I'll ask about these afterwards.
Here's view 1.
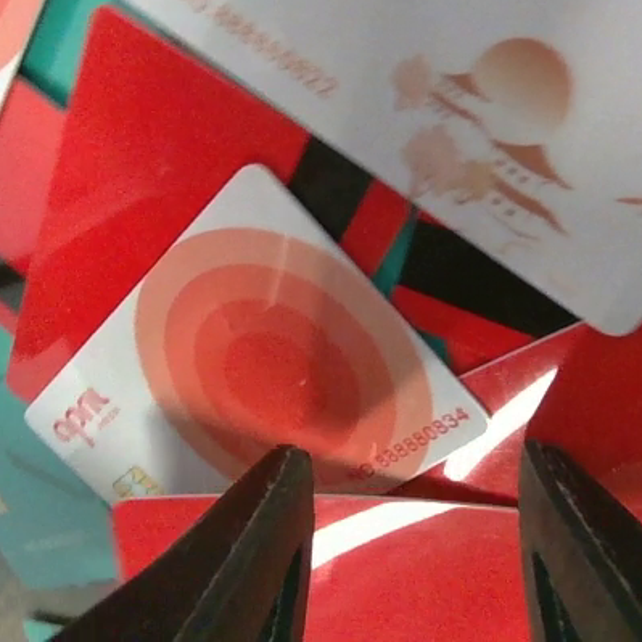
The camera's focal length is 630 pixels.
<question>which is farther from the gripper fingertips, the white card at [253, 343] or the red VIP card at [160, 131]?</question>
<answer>the red VIP card</answer>
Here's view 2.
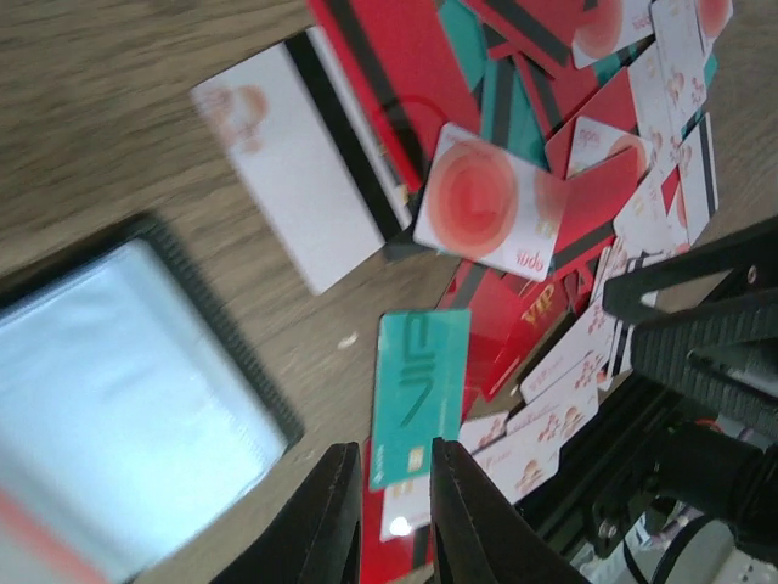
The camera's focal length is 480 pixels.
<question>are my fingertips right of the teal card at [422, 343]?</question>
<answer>no</answer>
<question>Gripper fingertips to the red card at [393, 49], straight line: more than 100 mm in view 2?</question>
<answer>yes</answer>
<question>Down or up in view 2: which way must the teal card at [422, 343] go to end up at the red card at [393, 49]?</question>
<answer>up</answer>
